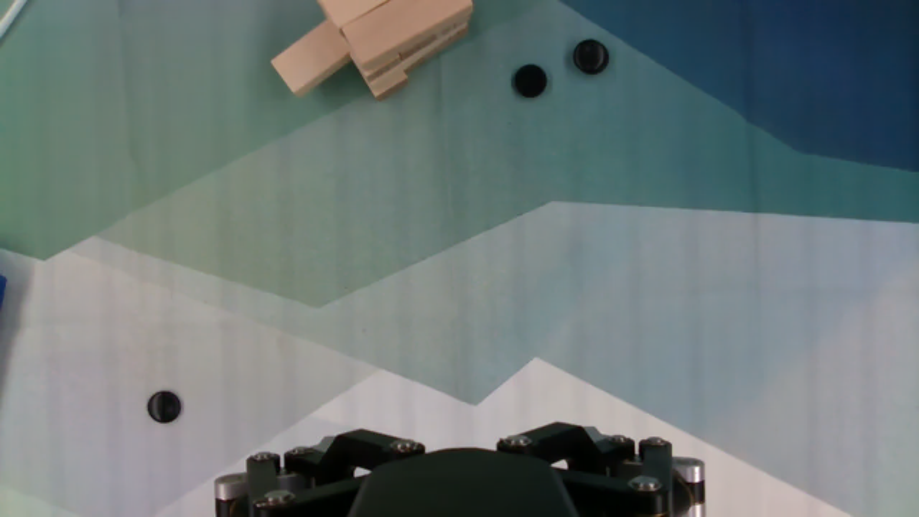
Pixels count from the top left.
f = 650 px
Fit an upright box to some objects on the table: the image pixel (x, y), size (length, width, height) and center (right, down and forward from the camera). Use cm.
wooden block: [386, 85], [2.4, 1.0, 2.6], [-4.7, -11.5, 43.4] cm

